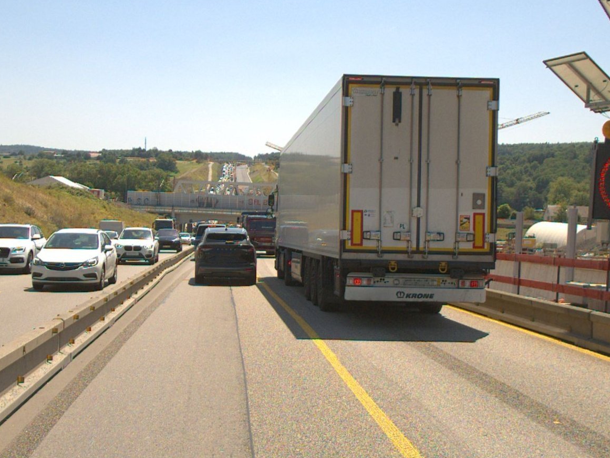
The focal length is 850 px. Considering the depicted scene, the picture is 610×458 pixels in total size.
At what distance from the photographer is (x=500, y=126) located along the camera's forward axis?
45.7 feet

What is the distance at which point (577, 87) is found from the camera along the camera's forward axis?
59.9 ft

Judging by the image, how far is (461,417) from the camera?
7.32 meters

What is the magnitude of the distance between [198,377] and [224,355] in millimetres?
1681

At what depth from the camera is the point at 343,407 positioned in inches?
292

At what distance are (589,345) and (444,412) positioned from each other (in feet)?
18.5

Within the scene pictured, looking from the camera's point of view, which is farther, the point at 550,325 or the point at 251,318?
the point at 251,318

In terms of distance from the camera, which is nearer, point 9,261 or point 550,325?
point 550,325

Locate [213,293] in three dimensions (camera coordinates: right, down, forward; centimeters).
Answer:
(-223, 149, 2062)

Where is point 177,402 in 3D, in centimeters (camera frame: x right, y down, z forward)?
(-113, 147, 750)

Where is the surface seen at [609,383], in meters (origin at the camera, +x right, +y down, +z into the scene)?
(3.21, 1.56, 9.24)

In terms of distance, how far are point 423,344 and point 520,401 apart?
412cm

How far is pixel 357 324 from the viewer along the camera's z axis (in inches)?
564

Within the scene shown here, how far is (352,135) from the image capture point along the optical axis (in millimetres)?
13371

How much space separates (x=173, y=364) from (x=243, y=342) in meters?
2.15

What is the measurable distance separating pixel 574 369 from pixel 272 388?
3.90 meters

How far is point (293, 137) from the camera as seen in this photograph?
2283 centimetres

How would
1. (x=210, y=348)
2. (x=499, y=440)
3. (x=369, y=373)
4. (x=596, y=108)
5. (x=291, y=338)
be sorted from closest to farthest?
(x=499, y=440) < (x=369, y=373) < (x=210, y=348) < (x=291, y=338) < (x=596, y=108)

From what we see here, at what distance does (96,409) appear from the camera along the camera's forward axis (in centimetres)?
711

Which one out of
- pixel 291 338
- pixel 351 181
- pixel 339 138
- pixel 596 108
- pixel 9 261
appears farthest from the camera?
pixel 9 261

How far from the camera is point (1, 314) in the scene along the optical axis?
48.3 ft

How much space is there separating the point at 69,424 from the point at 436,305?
35.8 feet

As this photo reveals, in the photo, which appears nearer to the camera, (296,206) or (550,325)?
(550,325)
